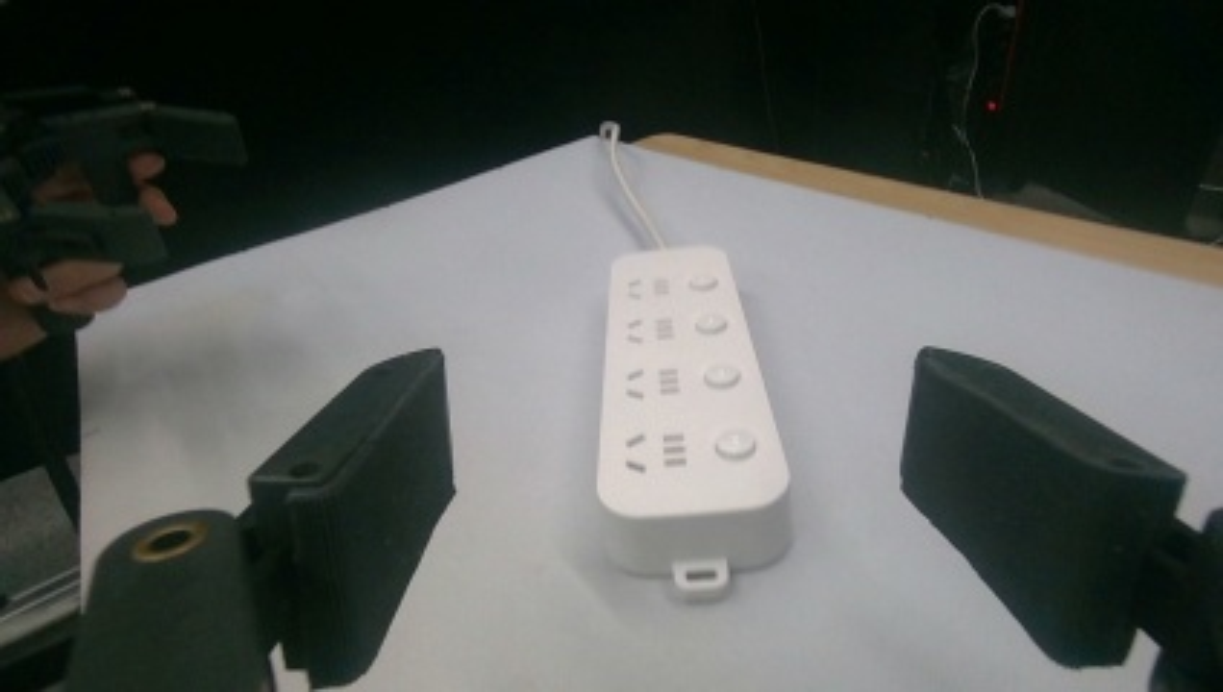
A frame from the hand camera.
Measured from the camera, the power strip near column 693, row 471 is 8.6 inches away.
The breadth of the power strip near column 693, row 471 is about 2.6 inches.
